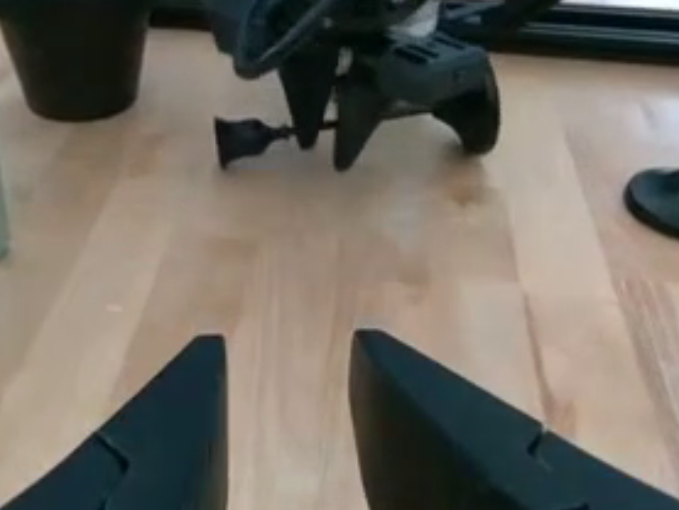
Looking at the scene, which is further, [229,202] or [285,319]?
[229,202]

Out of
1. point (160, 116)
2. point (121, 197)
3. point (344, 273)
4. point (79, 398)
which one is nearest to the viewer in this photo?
point (79, 398)

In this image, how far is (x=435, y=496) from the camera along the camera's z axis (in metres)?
0.079

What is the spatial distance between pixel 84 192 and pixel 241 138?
0.104 metres

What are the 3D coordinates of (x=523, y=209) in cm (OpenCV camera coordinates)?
(10.5, -2.7, 49.0)

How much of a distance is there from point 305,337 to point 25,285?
0.147 metres

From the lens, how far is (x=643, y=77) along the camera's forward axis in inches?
25.52

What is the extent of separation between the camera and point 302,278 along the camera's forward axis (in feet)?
1.379

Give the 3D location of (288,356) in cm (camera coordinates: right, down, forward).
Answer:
(-2.6, 4.7, 37.5)

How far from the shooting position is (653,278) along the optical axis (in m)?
0.450

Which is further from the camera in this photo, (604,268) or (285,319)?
(604,268)

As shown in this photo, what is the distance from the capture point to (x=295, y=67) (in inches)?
18.18

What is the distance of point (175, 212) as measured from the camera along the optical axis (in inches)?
17.92

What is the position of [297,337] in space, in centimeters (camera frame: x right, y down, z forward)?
(-2.2, 3.9, 38.7)

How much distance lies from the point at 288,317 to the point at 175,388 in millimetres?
312

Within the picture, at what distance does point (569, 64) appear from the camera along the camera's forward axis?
655mm

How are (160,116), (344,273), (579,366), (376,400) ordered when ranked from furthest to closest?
(160,116) → (344,273) → (579,366) → (376,400)

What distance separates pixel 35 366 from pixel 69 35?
0.759ft

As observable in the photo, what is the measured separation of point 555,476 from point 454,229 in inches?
15.80

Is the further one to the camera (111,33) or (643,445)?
(111,33)

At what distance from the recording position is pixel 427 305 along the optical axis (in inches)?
16.32

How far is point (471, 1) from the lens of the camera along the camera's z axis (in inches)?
26.94

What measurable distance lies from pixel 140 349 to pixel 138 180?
0.149 meters
